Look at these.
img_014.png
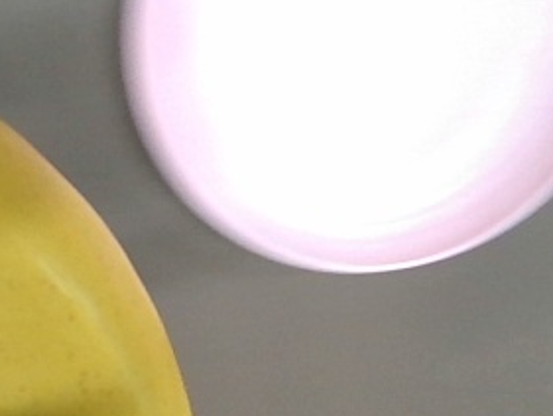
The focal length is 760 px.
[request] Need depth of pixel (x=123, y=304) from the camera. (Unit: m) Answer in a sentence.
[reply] Its depth is about 0.116 meters.
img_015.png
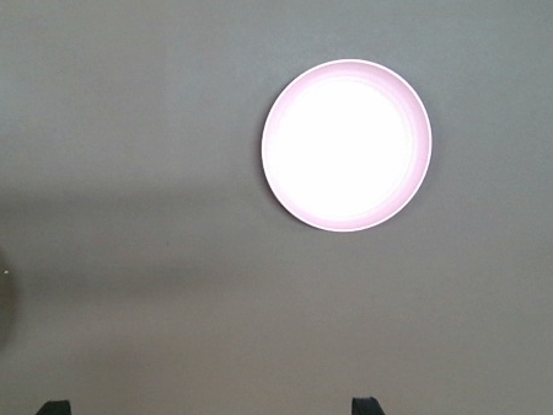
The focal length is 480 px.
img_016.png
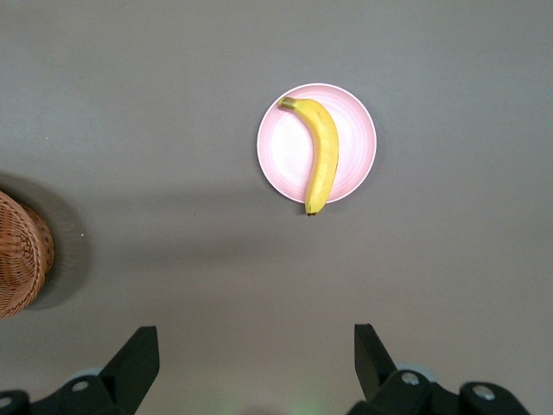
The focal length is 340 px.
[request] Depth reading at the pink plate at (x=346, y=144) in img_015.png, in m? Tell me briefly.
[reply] Estimated at 0.578 meters.
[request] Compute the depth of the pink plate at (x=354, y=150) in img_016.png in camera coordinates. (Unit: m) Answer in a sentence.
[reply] I'd say 0.568 meters.
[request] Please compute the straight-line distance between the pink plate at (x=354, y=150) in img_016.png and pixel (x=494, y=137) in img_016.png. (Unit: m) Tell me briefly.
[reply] 0.244 meters or so.
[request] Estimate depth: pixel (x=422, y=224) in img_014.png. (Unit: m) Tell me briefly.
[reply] Looks like 0.345 meters.
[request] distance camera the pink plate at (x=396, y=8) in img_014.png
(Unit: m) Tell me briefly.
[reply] Maybe 0.318 meters.
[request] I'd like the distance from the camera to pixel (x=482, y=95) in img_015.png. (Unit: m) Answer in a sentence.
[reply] It's about 0.587 meters away.
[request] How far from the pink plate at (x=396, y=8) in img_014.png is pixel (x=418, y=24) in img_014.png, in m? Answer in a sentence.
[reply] It's about 0.011 meters.
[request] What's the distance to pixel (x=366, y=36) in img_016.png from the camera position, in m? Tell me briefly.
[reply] Around 0.545 meters.
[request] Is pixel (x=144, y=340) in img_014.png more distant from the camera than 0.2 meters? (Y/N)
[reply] N
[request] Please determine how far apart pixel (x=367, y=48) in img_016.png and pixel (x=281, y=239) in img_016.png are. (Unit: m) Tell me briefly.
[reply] approx 0.355 meters
